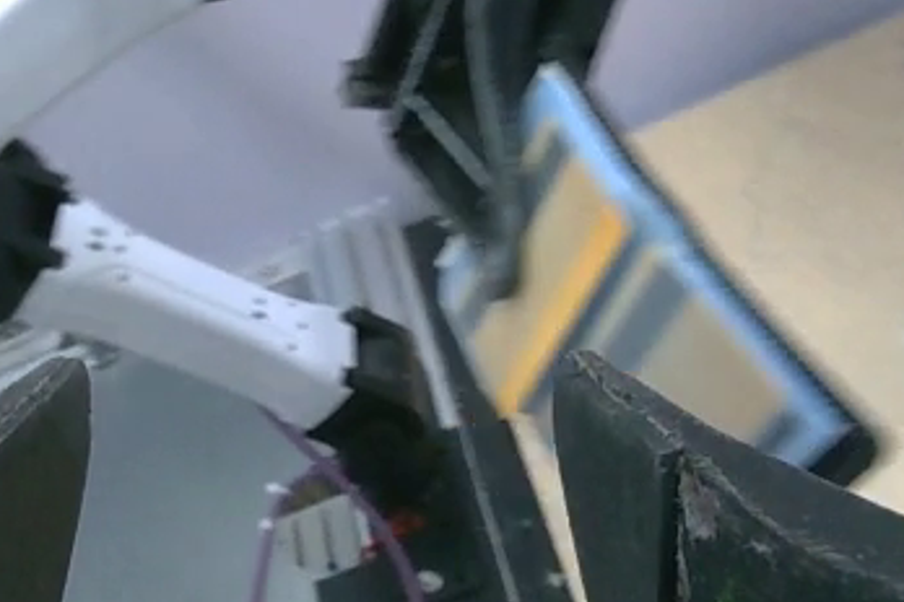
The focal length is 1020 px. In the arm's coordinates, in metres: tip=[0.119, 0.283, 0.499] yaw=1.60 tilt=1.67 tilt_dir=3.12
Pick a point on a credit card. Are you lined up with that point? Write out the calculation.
Credit card: at (570, 281)
Where the gripper would land if lowered straight down: below the image
Offset right in the image ~ 0.022 m
Offset up in the image ~ 0.112 m
Image right, in the arm's axes = (cos(yaw), sin(yaw)) = (cos(1.60), sin(1.60)) = (-0.029, 1.000)
Image up, in the arm's axes = (-sin(yaw), cos(yaw)) = (-1.000, -0.029)
Move = offset right * image right + offset up * image up = 0.022 * (-0.029, 1.000) + 0.112 * (-1.000, -0.029) = (-0.113, 0.019) m
Goal = tip + move = (0.119, 0.283) + (-0.113, 0.019) = (0.006, 0.302) m
Distance to move = sqrt((-0.113)**2 + 0.019**2) = 0.115 m
Lined up (within 0.02 m)? 0.115 >= 0.02, so no
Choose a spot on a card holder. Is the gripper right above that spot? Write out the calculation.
Card holder: at (661, 304)
Where the gripper would land if lowered straight down: below the image
Offset right in the image ~ 0.045 m
Offset up in the image ~ 0.087 m
Image right, in the arm's axes = (cos(yaw), sin(yaw)) = (cos(1.60), sin(1.60)) = (-0.029, 1.000)
Image up, in the arm's axes = (-sin(yaw), cos(yaw)) = (-1.000, -0.029)
Move = offset right * image right + offset up * image up = 0.045 * (-0.029, 1.000) + 0.087 * (-1.000, -0.029) = (-0.088, 0.042) m
Goal = tip + move = (0.119, 0.283) + (-0.088, 0.042) = (0.031, 0.325) m
Distance to move = sqrt((-0.088)**2 + 0.042**2) = 0.098 m
Lined up (within 0.02 m)? 0.098 >= 0.02, so no
